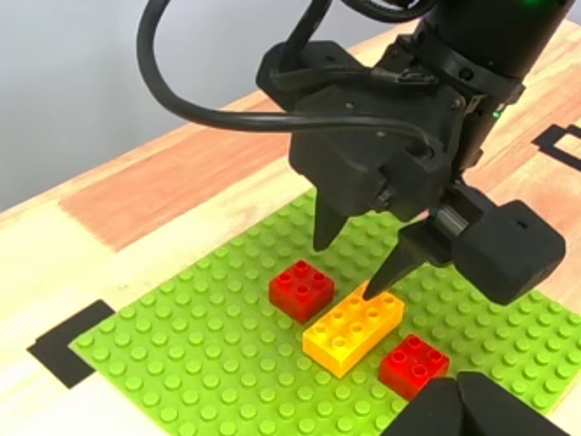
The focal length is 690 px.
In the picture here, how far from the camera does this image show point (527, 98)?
700mm

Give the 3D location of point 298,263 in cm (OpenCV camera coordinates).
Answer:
(0.7, 3.1, 47.4)

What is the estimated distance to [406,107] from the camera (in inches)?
12.58

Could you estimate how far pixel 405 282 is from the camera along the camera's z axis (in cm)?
49.4

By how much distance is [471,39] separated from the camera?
309 millimetres

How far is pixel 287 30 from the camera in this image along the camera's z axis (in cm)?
146.4

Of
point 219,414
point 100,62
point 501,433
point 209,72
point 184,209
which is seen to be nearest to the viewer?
point 501,433

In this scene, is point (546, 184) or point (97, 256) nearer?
point (97, 256)

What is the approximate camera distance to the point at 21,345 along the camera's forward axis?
448 mm

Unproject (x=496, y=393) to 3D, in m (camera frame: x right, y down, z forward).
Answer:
(0.028, 0.024, 0.091)

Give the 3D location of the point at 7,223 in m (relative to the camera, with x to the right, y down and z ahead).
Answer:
(-0.203, 0.005, 0.534)

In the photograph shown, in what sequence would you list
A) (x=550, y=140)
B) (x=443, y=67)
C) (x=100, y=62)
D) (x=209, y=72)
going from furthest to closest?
(x=209, y=72) → (x=100, y=62) → (x=550, y=140) → (x=443, y=67)

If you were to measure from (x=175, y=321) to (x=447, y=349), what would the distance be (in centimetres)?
17.9

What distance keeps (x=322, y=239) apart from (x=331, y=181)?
0.362 feet

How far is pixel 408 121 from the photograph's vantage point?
0.31 metres

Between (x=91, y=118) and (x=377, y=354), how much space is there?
912 mm

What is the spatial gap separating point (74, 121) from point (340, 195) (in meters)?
0.98

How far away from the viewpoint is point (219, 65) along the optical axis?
1.38 meters

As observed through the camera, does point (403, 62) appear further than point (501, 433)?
Yes

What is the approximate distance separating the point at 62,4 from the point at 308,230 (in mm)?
739

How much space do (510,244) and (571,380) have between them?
16.3 cm

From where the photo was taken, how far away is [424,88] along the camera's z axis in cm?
32.0
